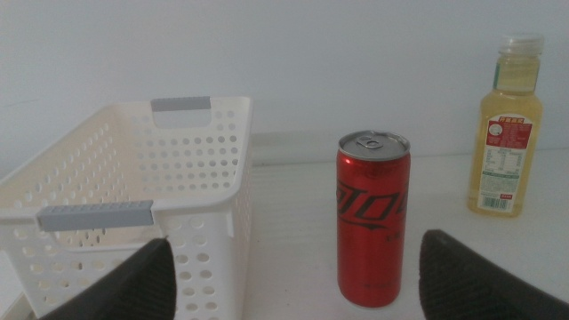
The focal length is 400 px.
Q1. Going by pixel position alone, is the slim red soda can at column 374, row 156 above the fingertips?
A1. Yes.

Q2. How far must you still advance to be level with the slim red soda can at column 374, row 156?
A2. 6.4 inches.

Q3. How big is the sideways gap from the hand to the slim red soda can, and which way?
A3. Right by 2.3 inches.

